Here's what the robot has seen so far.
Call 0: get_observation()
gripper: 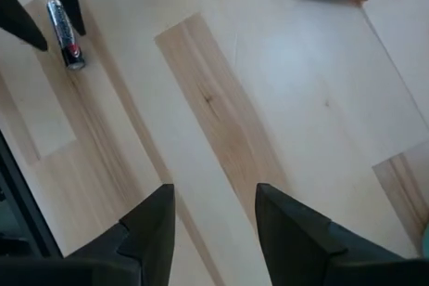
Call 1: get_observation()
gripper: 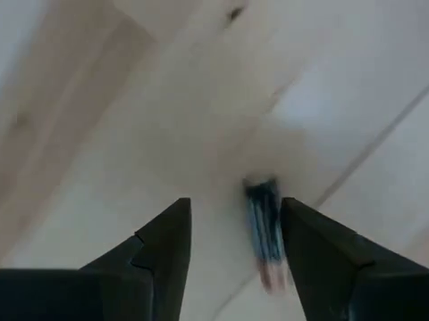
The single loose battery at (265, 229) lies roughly 2 centimeters from the fingertips.
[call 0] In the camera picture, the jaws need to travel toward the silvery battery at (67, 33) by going up.
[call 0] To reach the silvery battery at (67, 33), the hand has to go left.
